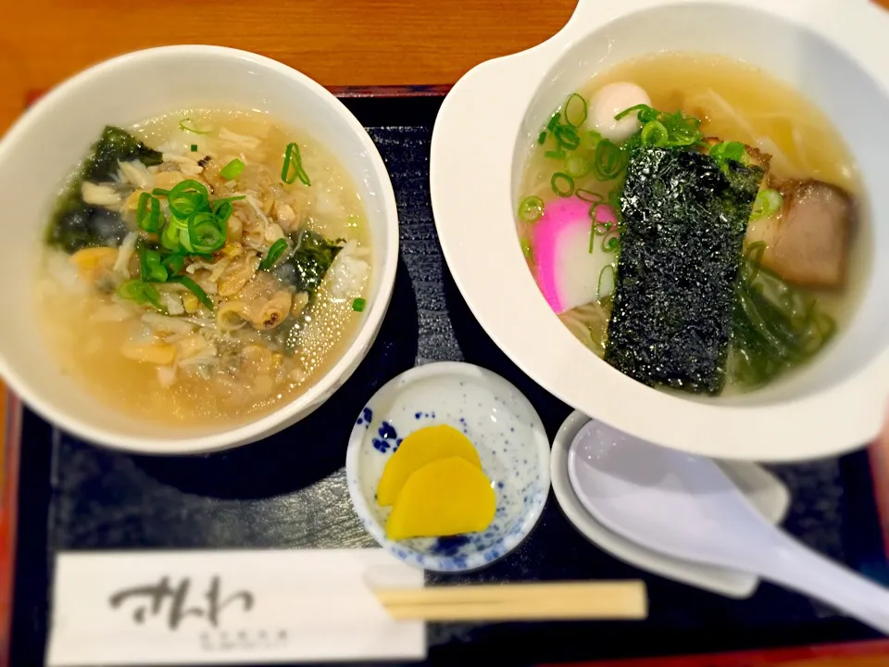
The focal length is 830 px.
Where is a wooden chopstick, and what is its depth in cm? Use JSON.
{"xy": [518, 601], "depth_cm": 30.2}
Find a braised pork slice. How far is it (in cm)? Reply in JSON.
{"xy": [807, 234], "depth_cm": 31.1}
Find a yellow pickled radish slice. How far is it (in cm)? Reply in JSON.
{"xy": [443, 501], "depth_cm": 30.2}
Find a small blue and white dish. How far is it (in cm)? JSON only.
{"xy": [492, 440], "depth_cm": 32.2}
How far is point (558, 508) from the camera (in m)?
0.317
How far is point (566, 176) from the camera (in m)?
0.318
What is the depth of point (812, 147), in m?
0.326
